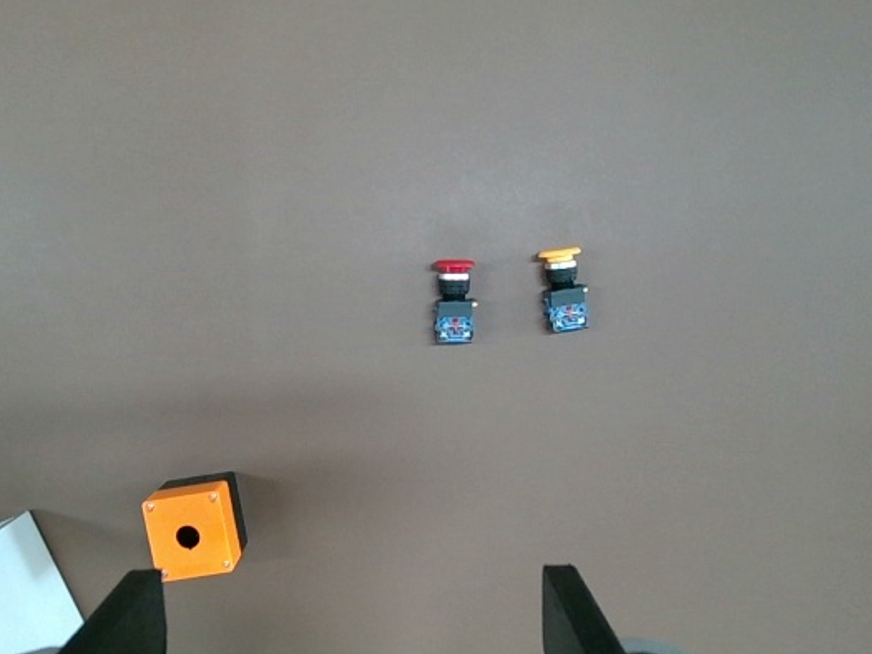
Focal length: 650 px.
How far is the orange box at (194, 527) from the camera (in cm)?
57.5
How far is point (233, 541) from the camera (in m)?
0.59
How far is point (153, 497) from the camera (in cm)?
59.0
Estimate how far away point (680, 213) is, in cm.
61.9
